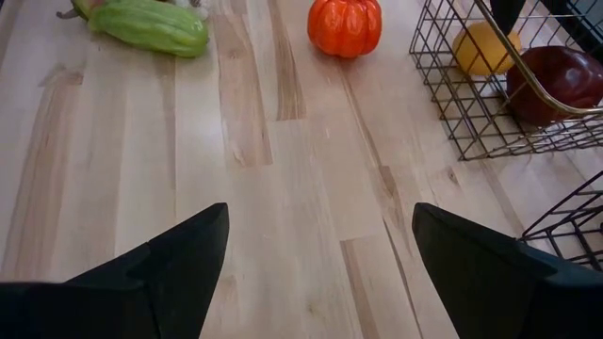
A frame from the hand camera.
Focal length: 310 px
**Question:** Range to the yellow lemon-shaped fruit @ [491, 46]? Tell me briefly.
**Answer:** Depth: 293 mm.

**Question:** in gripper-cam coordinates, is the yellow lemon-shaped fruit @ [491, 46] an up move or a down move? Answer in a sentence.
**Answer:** It has to go up to point at the yellow lemon-shaped fruit @ [491, 46].

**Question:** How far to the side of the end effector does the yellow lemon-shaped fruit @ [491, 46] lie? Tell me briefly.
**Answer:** Something like 173 mm right.

